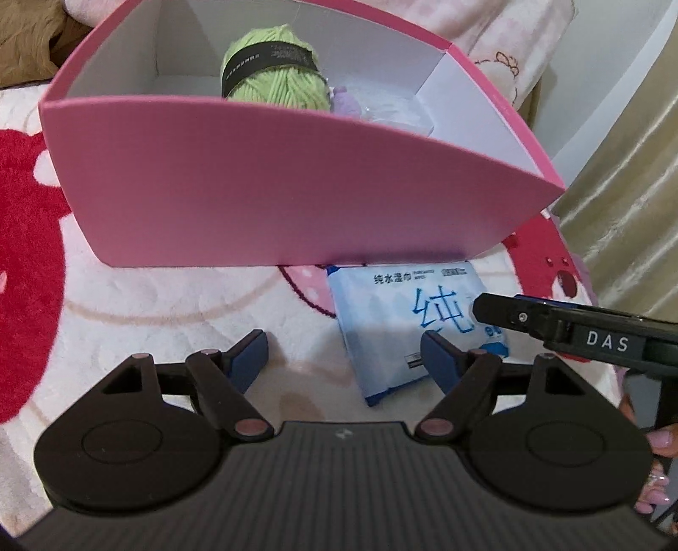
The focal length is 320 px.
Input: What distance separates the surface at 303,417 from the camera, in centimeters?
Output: approximately 14.3 centimeters
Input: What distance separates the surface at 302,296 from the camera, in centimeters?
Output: approximately 18.0 centimeters
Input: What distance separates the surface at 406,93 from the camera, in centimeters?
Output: approximately 31.3 centimeters
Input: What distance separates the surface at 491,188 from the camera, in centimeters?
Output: approximately 15.6 centimeters
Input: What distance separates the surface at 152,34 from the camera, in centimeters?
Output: approximately 16.4 centimeters
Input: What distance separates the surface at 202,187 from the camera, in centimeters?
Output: approximately 11.1 centimeters
